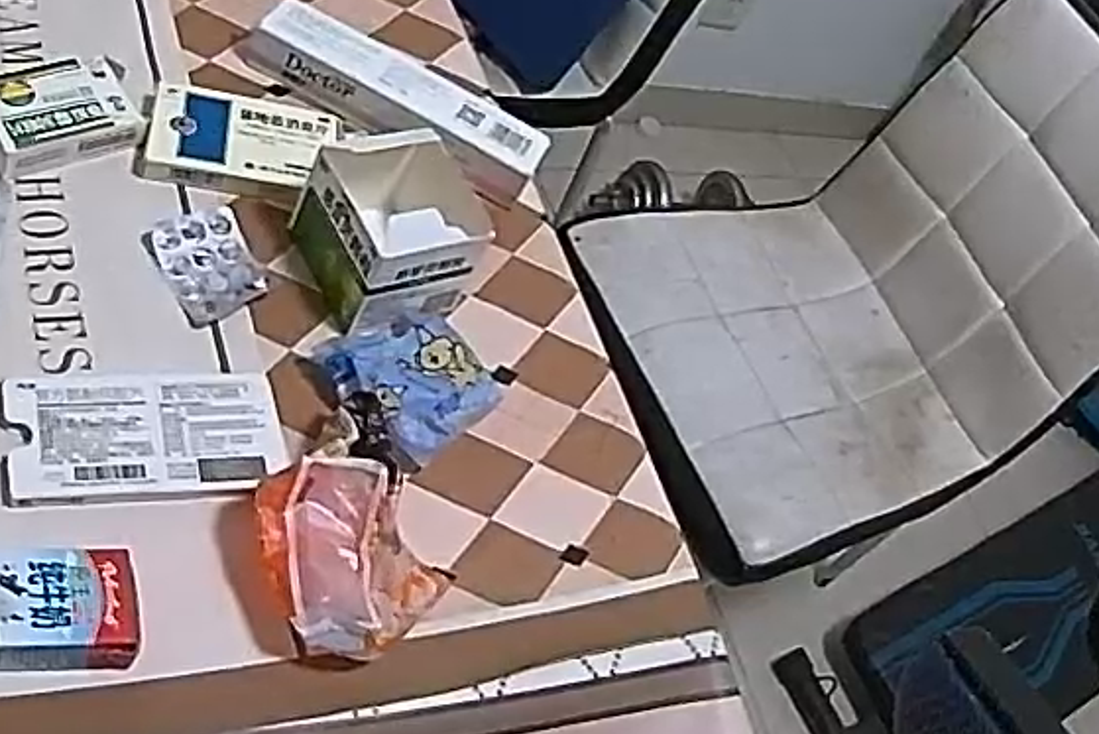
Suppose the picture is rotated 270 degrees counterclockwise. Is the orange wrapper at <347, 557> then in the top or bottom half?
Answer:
Top
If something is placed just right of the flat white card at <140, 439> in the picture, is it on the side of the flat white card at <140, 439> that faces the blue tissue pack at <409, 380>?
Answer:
Yes
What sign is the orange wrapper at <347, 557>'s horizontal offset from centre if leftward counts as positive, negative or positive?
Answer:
Positive
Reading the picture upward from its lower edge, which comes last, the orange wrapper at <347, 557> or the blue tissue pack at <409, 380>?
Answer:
The blue tissue pack
